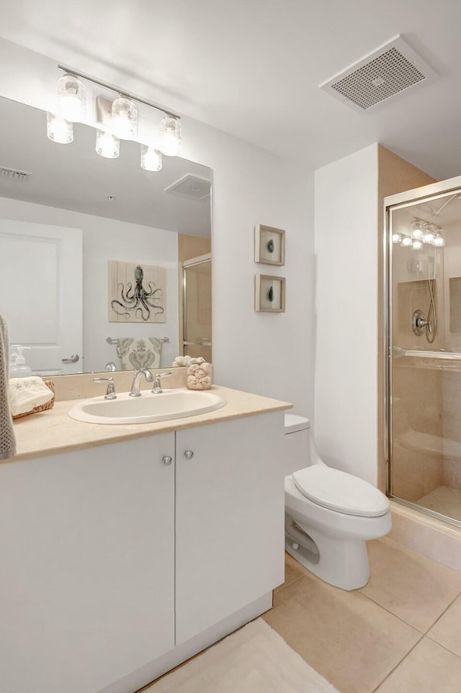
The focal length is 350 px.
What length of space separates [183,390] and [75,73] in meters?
1.39

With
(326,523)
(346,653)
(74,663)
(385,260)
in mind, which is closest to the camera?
(74,663)

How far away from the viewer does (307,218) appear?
7.71 feet

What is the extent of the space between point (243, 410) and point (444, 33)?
1559 millimetres

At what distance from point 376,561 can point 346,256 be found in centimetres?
173

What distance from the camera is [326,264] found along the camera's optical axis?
2.33 m

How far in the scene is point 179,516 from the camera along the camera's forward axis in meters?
1.11

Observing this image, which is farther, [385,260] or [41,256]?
[385,260]

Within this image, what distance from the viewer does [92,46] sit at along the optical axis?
135cm

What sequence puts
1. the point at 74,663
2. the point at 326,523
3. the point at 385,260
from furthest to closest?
1. the point at 385,260
2. the point at 326,523
3. the point at 74,663

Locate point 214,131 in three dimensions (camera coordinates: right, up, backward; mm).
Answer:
(-83, 1142, -1893)

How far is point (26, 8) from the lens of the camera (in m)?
1.20

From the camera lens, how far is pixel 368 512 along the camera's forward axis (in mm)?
1434

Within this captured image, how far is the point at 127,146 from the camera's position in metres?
1.62

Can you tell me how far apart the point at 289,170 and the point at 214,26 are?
1062 millimetres

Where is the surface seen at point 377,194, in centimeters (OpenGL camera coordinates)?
(85, 87, -206)

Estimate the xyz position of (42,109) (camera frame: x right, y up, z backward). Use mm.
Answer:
(-742, 933, -1403)

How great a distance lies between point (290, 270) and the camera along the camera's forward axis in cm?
225

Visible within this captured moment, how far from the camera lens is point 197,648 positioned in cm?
123

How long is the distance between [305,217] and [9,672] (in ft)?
8.11

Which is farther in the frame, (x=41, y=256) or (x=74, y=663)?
(x=41, y=256)

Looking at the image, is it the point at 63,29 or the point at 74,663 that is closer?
the point at 74,663

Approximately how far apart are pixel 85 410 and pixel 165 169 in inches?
47.4
